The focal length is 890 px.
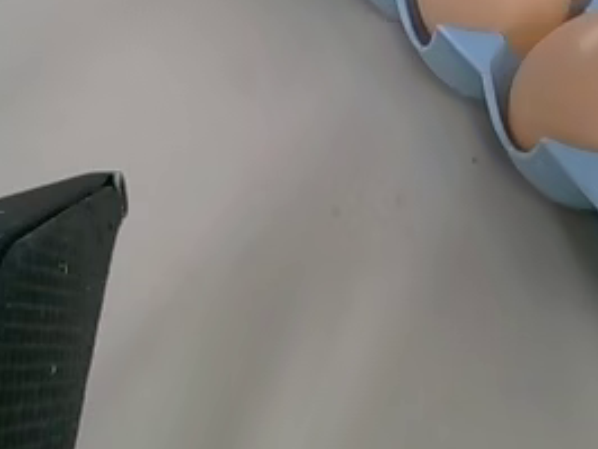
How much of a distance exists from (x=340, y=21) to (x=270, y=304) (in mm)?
129

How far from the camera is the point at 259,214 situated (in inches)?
9.01

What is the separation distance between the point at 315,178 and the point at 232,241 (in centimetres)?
3.2

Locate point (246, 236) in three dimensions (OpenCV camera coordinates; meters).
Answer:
(-0.013, 0.003, 0.222)

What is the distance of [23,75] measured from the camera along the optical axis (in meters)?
0.273

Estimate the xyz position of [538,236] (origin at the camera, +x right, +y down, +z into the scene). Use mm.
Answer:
(61, 3, 222)

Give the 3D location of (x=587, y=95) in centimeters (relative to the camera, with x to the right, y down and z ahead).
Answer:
(6.5, -2.9, 19.4)

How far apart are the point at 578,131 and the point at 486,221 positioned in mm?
40

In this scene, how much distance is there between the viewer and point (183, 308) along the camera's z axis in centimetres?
20.6

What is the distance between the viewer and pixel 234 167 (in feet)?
0.795

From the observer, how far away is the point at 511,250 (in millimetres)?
218

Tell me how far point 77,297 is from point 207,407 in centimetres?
10.0

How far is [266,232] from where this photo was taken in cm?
22.4

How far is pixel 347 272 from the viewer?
0.213 meters

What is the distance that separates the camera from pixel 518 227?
224mm

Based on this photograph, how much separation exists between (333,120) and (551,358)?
0.323ft

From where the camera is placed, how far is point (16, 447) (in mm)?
78
